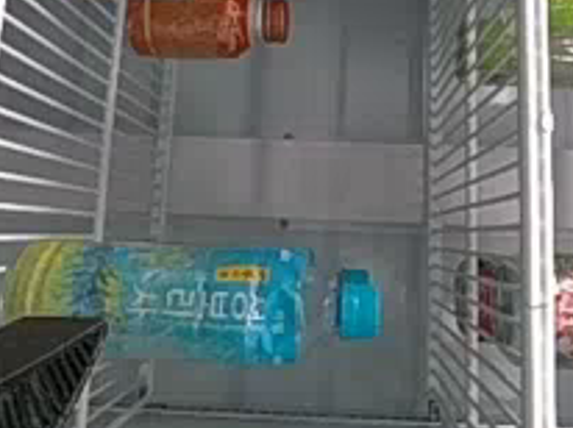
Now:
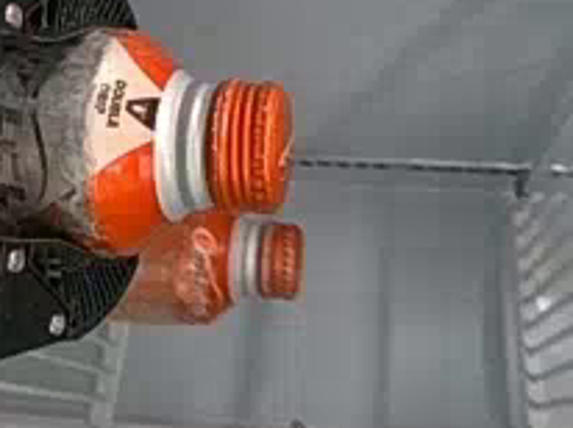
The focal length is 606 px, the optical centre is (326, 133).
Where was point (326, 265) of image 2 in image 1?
[304, 35]
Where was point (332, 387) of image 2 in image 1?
[310, 111]
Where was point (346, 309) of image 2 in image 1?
[318, 63]
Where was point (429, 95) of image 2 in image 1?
out of view
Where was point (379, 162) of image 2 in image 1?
out of view
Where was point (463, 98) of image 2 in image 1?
out of view
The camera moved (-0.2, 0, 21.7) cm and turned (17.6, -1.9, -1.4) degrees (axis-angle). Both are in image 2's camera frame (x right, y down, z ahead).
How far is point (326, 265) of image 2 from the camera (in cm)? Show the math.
Same point in image 1: (304, 35)
Lens distortion: small
With the camera's turn undone = (304, 35) rotated by (-17.6, 1.9, 1.4) degrees = (324, 222)
Parallax in y = 222 - 265 = -43 px
Pixels from centre = 222 - 133 = 89 px
Depth = (focal length × move down - pixels from centre × move ahead) / parallax = (606 × 0 - 89 × 21.7) / (-43) = (0 - 1931.3) / (-43) = -1931.3 / (-43) = 44.9 cm
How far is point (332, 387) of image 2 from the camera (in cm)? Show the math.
Same point in image 1: (310, 111)
Lens distortion: small
With the camera's turn undone = (310, 111) rotated by (-17.6, 1.9, 1.4) degrees = (328, 301)
Parallax in y = 301 - 387 = -86 px
Pixels from centre = 301 - 133 = 168 px
Depth = (focal length × move down - pixels from centre × move ahead) / parallax = (606 × 0 - 168 × 21.7) / (-86) = (0 - 3645.6) / (-86) = -3645.6 / (-86) = 42.4 cm
